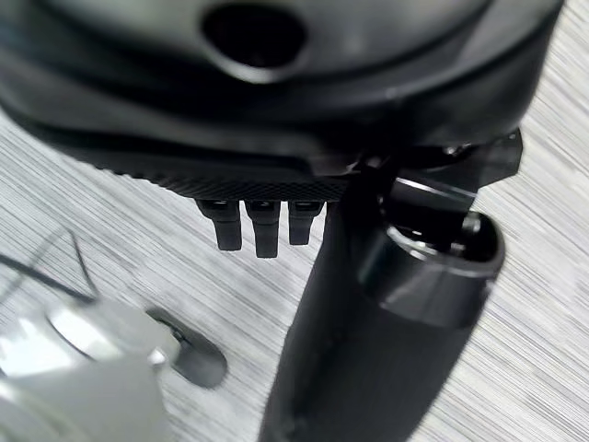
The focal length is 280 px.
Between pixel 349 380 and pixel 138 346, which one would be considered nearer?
pixel 349 380

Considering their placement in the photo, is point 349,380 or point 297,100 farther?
point 349,380

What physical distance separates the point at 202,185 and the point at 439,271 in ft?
0.22

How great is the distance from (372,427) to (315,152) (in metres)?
0.08

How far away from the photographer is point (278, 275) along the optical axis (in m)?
0.56

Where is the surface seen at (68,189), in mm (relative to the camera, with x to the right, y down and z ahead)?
(-427, -76, 505)

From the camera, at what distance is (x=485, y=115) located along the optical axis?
5.5 centimetres

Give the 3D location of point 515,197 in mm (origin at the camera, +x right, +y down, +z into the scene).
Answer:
(451, -74, 614)

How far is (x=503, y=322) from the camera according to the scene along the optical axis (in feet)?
2.07

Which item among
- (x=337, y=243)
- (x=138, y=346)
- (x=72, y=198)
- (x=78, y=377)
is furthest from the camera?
(x=72, y=198)

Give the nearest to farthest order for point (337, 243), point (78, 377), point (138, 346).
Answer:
1. point (337, 243)
2. point (78, 377)
3. point (138, 346)

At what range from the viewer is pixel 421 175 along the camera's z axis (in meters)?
0.06

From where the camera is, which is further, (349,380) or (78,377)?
(78,377)

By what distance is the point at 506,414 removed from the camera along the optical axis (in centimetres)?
66.1

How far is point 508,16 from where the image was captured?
0.04 m

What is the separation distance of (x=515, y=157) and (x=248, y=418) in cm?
65.1

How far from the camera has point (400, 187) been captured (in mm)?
64

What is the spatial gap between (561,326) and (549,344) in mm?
51

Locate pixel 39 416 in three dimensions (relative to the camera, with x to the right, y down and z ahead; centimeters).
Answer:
(-12.3, 8.4, 12.6)

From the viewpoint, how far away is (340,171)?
72mm

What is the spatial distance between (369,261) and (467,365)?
0.72 meters

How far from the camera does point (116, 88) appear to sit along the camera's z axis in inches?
1.99

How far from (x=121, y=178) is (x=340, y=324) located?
575mm
